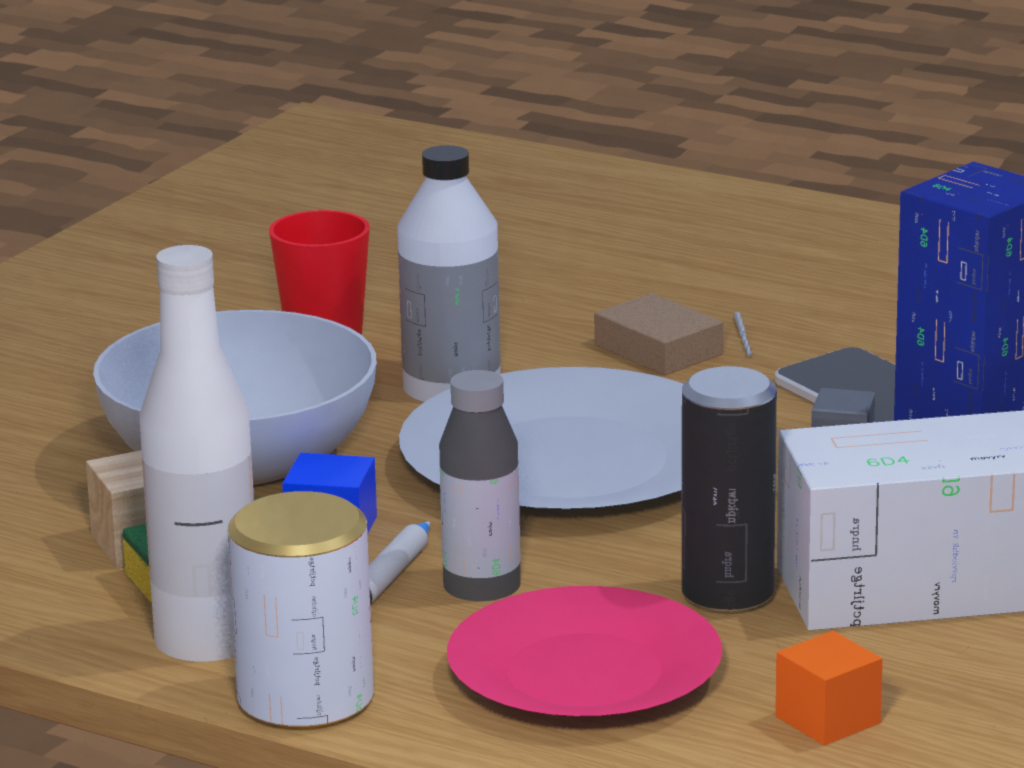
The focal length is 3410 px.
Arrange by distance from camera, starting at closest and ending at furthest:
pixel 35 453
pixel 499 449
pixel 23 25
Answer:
pixel 499 449
pixel 35 453
pixel 23 25

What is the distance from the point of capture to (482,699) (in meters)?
1.854

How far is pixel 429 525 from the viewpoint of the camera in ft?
6.734

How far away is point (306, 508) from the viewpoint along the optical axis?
1823 mm

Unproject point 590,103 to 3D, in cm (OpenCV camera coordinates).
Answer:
(12.1, -43.2, 526.2)

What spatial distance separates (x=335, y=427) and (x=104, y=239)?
0.485 m

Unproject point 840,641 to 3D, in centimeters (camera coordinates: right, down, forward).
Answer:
(17.5, 13.7, 182.3)

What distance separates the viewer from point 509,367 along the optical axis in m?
2.270

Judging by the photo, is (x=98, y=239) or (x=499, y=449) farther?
(x=98, y=239)

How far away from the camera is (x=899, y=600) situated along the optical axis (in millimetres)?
1920

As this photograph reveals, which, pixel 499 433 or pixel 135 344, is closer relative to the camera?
pixel 499 433

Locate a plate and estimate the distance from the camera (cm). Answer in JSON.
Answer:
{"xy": [575, 435], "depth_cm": 215.8}

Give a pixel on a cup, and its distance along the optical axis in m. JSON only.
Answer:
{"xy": [322, 264], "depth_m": 2.218}

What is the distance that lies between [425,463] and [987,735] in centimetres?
44.1

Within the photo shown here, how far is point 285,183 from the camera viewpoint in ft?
8.538

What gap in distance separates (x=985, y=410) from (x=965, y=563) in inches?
5.19

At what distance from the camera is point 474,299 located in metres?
2.192

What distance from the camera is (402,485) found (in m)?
2.105

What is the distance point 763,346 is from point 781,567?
0.343 meters
